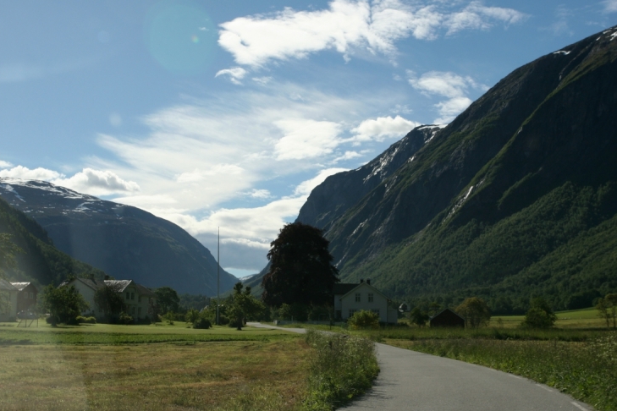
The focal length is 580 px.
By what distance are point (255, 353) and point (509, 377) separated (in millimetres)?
15201

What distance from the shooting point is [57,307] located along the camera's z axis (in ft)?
197

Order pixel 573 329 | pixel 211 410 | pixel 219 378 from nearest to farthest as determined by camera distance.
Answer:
1. pixel 211 410
2. pixel 219 378
3. pixel 573 329

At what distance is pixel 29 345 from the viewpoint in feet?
103

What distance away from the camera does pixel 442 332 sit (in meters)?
43.6

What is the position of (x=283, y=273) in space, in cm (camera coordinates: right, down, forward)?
(-320, 893, 7639)

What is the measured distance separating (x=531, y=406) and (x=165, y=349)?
23.7 metres

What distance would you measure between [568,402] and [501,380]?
4.55 metres

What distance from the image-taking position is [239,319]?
227 ft

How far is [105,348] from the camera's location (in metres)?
30.7

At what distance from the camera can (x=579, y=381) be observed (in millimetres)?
13975

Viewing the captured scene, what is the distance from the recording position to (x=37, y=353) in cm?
2559

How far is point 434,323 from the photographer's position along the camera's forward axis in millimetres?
73645

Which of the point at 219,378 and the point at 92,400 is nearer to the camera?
the point at 92,400

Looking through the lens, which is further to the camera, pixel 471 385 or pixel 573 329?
pixel 573 329

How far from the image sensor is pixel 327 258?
78.3 meters

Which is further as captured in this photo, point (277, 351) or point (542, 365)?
point (277, 351)

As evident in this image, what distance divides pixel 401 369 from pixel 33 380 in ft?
39.1

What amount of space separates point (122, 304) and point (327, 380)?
67.0 metres

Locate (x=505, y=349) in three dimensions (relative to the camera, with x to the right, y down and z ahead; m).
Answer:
(7.90, 5.79, 23.26)

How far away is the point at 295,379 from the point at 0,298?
31.6 m

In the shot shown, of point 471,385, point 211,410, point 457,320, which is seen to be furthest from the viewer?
point 457,320

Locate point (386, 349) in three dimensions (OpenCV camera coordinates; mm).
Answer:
(4315, 8001, 32237)
